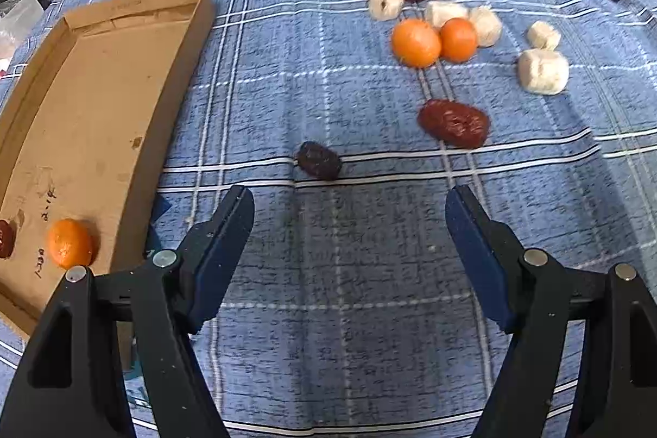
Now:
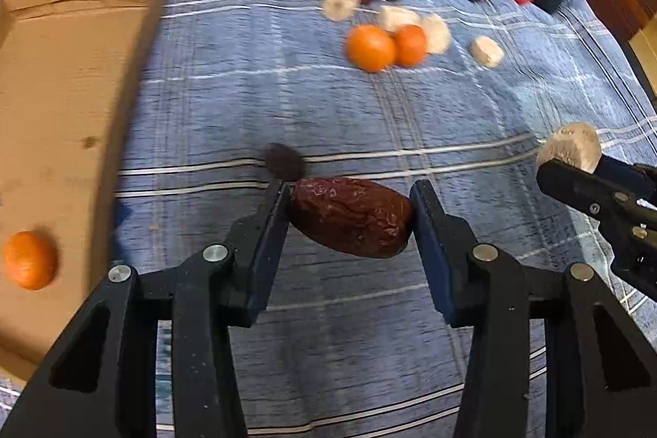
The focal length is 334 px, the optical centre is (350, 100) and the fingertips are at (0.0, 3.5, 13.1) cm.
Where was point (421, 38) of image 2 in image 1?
[470, 31]
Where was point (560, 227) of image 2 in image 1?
[620, 234]
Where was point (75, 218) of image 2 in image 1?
[115, 209]
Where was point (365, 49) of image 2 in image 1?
[406, 45]
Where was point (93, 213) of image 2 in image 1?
[124, 206]
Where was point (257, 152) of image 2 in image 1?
[293, 151]
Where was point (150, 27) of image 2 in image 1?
[200, 37]
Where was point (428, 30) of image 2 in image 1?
[477, 23]
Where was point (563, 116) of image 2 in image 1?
[628, 109]
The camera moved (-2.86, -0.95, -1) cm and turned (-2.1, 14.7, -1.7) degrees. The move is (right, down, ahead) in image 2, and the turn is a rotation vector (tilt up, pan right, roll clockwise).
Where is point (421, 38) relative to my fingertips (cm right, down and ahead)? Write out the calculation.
In image 1: (470, 31)
Lens distortion: too large to triangulate
Depth by eye ≈ 24.9 cm
Right of the camera ≈ 5.4 cm
Down from the camera ≈ -4.8 cm
Offset = (right, down, depth) - fingertips = (5.4, -4.8, 24.9) - (0.0, 3.5, 13.1) = (5.4, -8.3, 11.8) cm
Between the fingers? no
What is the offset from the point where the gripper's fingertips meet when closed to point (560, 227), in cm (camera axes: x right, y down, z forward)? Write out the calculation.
In image 1: (620, 234)
Lens distortion: too large to triangulate
Depth by eye ≈ 19.9 cm
Right of the camera ≈ 15.6 cm
Down from the camera ≈ 9.4 cm
Offset = (right, down, depth) - fingertips = (15.6, 9.4, 19.9) - (0.0, 3.5, 13.1) = (15.6, 5.9, 6.8) cm
Between the fingers? no
